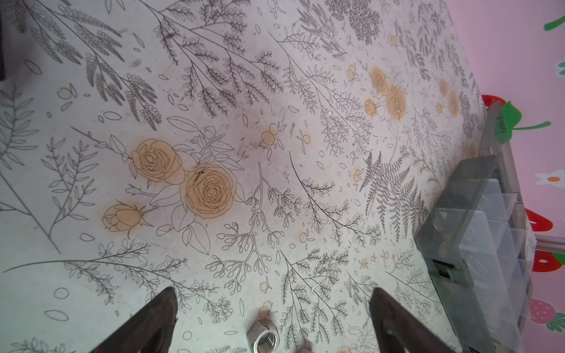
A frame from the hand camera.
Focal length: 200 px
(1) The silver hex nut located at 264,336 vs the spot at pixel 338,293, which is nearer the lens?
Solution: the silver hex nut located at 264,336
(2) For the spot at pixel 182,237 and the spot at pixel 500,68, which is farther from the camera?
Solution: the spot at pixel 500,68
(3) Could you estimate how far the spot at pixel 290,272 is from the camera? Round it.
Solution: 0.19m
